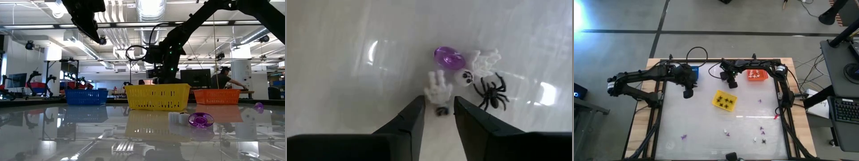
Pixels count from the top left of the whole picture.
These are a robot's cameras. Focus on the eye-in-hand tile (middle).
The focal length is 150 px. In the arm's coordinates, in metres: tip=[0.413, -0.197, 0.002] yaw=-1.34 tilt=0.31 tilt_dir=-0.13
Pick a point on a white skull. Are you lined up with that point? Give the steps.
White skull: pixel (466, 76)
Going straight down, the gripper lands at: (442, 104)
Offset right in the image ≈ 0.013 m
Offset up in the image ≈ 0.022 m
Image right, in the arm's axes = (cos(yaw), sin(yaw)) = (cos(-1.34), sin(-1.34)) = (0.229, -0.973)
Image up, in the arm's axes = (-sin(yaw), cos(yaw)) = (0.973, 0.229)
Move = offset right × image right + offset up × image up = 0.013 × (0.229, -0.973) + 0.022 × (0.973, 0.229) = (0.024, -0.008) m
Target = tip + move = (0.413, -0.197) + (0.024, -0.008) = (0.437, -0.205) m
Distance to move = √(0.024² + (-0.008)²) = 0.025 m
Lined up (within 0.02 m)? 0.025 ≥ 0.02, so no
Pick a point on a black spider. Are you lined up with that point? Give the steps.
Black spider: pixel (490, 94)
Going straight down, the gripper lands at: (442, 104)
Offset right in the image ≈ 0.037 m
Offset up in the image ≈ 0.007 m
Image right, in the arm's axes = (cos(yaw), sin(yaw)) = (cos(-1.34), sin(-1.34)) = (0.229, -0.973)
Image up, in the arm's axes = (-sin(yaw), cos(yaw)) = (0.973, 0.229)
Move = offset right × image right + offset up × image up = 0.037 × (0.229, -0.973) + 0.007 × (0.973, 0.229) = (0.015, -0.034) m
Target = tip + move = (0.413, -0.197) + (0.015, -0.034) = (0.428, -0.231) m
Distance to move = √(0.015² + (-0.034)²) = 0.037 m
Lined up (within 0.02 m)? 0.037 ≥ 0.02, so no
